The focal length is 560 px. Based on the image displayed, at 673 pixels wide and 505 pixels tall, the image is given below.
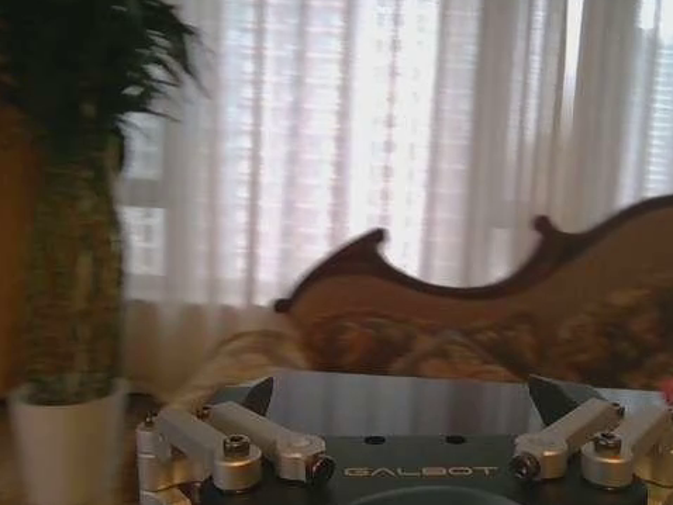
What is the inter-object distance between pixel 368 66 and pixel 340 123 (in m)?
0.266

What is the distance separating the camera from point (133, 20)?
4.890 feet

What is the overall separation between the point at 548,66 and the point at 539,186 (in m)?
0.517

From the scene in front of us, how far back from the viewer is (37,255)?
1.712 metres

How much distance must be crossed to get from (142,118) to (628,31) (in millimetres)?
2145

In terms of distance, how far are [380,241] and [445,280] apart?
709 millimetres

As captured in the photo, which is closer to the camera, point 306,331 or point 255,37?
point 306,331

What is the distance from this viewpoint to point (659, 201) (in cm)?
177.4

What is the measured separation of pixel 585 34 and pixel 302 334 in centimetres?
181.6

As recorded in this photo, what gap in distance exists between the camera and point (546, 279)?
1831 millimetres

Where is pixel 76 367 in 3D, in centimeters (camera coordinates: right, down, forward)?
(-81.5, 36.4, 178.9)

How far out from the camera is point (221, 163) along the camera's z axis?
2.443 meters

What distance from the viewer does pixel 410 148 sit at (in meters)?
2.399

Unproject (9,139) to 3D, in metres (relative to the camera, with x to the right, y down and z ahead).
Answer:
(-1.314, -0.453, 2.314)

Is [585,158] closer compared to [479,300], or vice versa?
[479,300]

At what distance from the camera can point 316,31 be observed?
2364 millimetres

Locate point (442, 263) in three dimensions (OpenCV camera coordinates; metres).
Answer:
(0.474, 0.050, 2.442)

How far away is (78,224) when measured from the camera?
5.675 feet

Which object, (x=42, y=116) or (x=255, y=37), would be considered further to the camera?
(x=255, y=37)

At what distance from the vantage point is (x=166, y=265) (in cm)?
251.6

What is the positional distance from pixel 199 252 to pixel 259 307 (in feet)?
1.183
